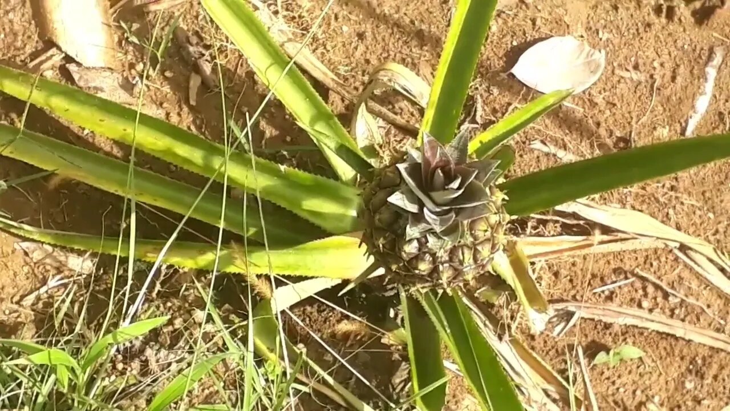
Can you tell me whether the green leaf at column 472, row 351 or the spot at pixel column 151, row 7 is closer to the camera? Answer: That's the green leaf at column 472, row 351.
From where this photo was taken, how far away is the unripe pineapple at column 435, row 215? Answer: Looks like 72.0 centimetres.
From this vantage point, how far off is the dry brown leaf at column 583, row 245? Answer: The dry brown leaf at column 583, row 245 sits about 94.8 centimetres away.
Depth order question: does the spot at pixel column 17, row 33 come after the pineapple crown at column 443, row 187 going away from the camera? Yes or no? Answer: Yes
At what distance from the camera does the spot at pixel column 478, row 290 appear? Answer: 93.2 centimetres, roughly.
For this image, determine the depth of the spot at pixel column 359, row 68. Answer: About 96.0 centimetres.
